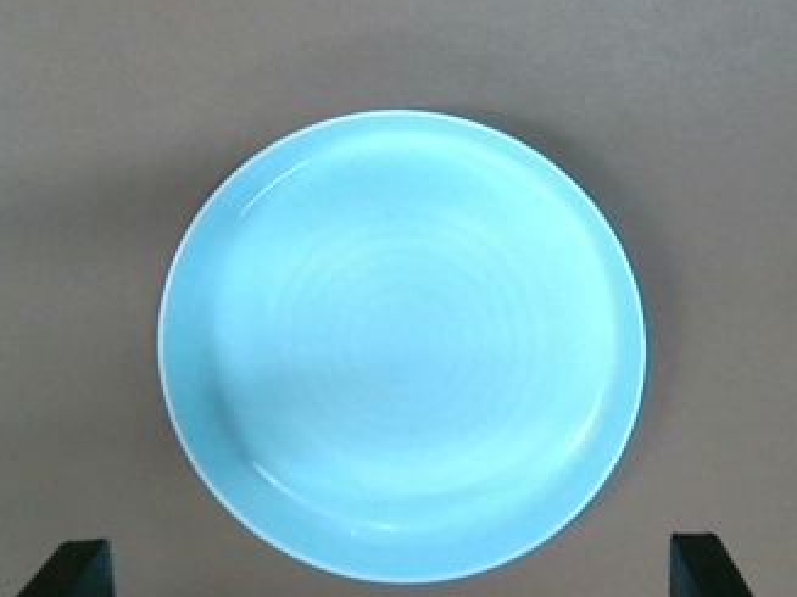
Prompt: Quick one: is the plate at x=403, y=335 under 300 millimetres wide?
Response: yes

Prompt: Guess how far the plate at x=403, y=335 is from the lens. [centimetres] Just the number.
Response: 38.1

